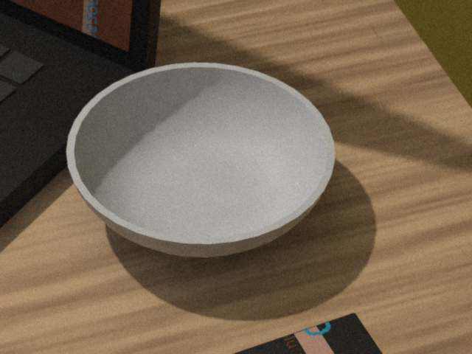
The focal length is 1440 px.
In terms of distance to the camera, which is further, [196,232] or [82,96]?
[82,96]

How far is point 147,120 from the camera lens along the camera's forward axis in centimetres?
60.0

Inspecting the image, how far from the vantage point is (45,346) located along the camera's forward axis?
1.728 ft

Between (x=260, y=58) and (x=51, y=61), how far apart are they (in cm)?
9.5

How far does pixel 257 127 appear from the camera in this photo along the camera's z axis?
60.0 centimetres

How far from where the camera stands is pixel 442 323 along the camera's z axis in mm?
540

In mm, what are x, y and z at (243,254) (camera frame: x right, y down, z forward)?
(3, 30, 563)

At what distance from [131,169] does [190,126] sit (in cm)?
3.4

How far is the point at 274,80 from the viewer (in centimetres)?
59.6

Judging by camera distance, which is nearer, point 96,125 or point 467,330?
point 467,330

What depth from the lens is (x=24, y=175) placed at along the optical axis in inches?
22.60

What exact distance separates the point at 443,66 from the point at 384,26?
39mm

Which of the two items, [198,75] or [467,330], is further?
[198,75]

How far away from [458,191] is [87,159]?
0.498 ft

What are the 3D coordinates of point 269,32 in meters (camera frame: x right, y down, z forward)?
(0.015, -0.067, 0.665)

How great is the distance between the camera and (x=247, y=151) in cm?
59.8

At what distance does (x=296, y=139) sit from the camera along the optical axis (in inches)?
23.18
